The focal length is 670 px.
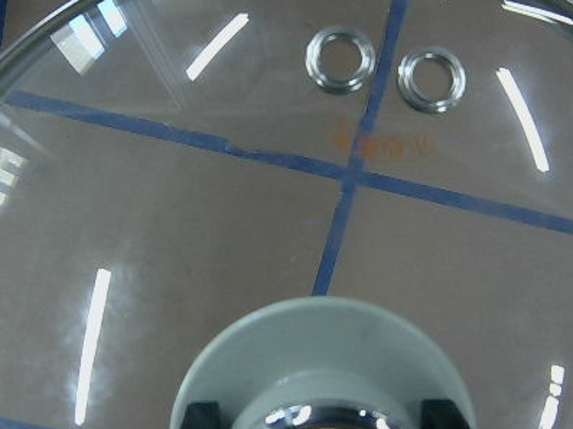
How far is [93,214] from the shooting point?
0.381 m

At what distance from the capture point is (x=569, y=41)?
178 millimetres

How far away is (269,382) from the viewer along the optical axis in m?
0.147

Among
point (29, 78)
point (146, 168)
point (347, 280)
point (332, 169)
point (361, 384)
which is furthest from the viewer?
point (347, 280)

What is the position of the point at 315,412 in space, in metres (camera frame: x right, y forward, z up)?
(0.006, 0.130, -0.038)

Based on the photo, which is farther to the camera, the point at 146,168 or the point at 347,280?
the point at 347,280

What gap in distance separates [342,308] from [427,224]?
0.959 ft

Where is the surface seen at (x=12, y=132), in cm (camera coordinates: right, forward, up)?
(-8.0, 19.1, 2.4)

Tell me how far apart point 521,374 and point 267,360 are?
12.40 inches

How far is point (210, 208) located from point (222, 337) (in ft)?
0.830

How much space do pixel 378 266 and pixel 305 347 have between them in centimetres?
29.8

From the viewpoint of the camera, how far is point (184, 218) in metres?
0.401

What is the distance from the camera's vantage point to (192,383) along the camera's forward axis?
0.499ft

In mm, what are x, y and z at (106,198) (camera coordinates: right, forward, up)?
(-103, 378, 9)

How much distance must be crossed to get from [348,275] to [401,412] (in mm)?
303

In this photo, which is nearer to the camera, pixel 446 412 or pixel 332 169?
pixel 446 412

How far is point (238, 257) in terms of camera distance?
423mm

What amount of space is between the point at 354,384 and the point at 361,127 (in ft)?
0.868

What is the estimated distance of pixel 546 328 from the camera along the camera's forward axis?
1.372ft

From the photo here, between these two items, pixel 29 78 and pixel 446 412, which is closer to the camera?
pixel 446 412

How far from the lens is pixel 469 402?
6.16 inches

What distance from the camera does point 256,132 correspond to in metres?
0.368

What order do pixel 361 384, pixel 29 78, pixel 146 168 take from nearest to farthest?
pixel 361 384, pixel 29 78, pixel 146 168
